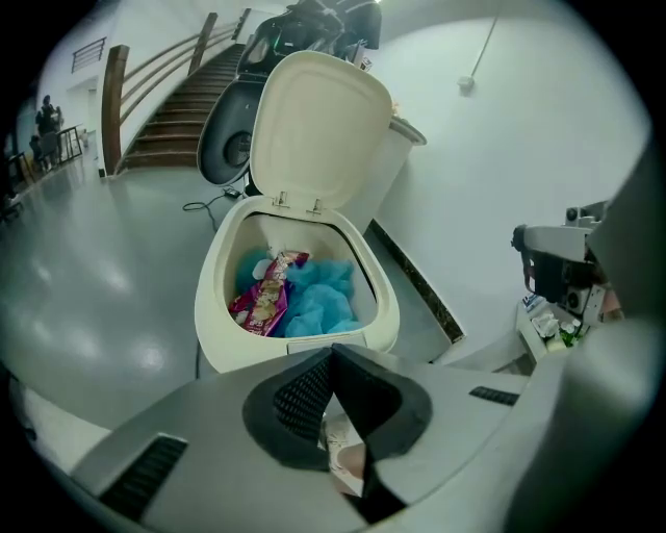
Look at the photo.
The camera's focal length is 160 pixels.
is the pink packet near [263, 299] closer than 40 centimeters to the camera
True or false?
True.
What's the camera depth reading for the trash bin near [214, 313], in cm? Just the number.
10.8
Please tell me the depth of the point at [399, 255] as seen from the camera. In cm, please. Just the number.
113.6
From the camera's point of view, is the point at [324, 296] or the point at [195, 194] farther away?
point at [195, 194]
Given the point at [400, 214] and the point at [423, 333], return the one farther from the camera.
point at [400, 214]
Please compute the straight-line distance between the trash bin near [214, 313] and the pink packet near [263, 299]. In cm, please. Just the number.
13.3
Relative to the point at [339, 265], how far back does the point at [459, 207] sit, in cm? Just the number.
47.2
